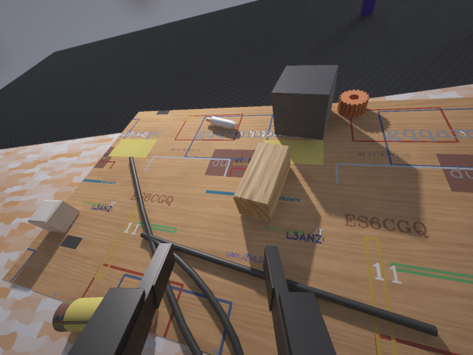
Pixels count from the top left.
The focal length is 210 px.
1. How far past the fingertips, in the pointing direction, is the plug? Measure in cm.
15.8 centimeters from the fingertips.
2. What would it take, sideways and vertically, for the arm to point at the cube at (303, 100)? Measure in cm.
7.6 centimeters right and 9.4 centimeters up to line up with the cube at (303, 100).
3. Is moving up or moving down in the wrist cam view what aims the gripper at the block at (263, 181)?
Looks like up.
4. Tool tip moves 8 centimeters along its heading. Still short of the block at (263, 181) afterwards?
No
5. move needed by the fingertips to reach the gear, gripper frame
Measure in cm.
13.8 centimeters right, 8.8 centimeters up and 12.7 centimeters forward.
